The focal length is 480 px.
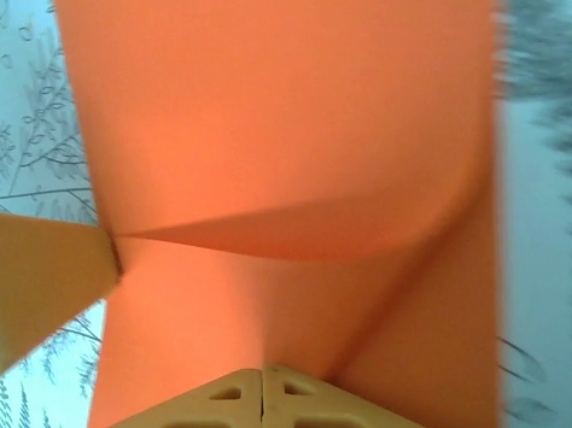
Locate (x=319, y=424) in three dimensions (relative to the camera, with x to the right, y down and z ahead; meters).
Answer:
(0.005, 0.032, 0.072)

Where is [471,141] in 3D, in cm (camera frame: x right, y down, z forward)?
(2.4, -0.9, 6.3)

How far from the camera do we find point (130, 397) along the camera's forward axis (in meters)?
0.129

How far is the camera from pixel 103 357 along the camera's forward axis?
136mm

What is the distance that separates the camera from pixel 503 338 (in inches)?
2.57

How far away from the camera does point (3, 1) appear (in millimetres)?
136

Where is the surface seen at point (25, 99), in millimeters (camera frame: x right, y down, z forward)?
(-78, -34, 138)

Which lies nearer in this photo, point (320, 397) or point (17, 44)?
point (320, 397)

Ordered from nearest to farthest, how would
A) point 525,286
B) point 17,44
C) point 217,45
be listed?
point 525,286, point 217,45, point 17,44

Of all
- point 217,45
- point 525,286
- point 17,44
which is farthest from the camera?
point 17,44

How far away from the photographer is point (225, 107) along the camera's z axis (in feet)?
0.293

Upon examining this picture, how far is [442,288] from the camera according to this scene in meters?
0.069

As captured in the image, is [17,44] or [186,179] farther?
[17,44]

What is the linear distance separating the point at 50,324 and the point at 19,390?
112 mm

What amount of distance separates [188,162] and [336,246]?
38 millimetres

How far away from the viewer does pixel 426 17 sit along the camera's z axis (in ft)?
0.211

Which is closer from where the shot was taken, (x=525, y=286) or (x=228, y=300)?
(x=525, y=286)

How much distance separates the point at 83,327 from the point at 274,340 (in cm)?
7.7

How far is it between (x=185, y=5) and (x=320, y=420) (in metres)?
0.078

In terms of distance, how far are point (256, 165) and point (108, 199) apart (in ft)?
0.171

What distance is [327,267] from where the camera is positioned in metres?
0.081

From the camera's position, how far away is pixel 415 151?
0.223 feet

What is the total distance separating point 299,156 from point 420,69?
2.4 cm
